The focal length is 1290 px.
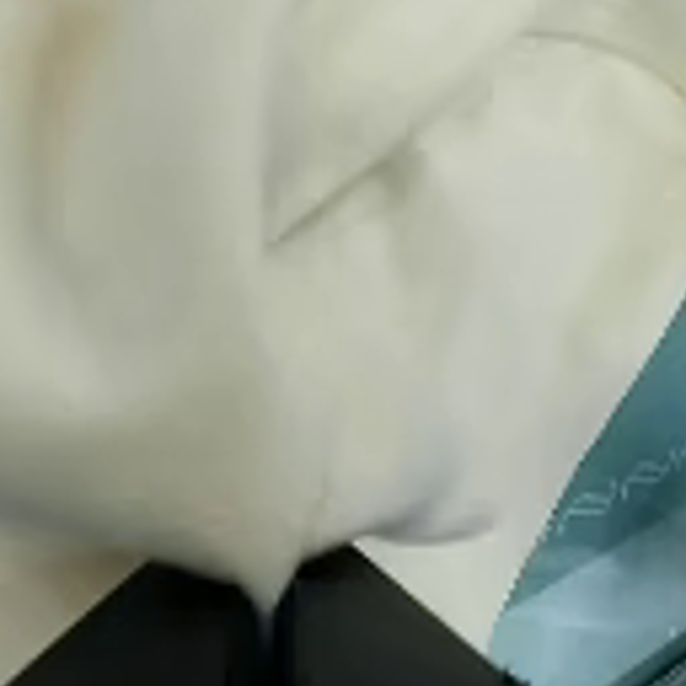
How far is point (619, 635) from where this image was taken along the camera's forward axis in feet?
1.502

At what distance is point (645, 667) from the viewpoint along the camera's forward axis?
47.3 cm

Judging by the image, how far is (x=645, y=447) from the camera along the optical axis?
0.459 meters

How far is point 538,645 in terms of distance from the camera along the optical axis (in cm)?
42.2

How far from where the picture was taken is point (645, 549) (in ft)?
1.529

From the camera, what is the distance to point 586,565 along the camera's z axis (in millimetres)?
439

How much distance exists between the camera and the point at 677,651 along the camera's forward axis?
490mm
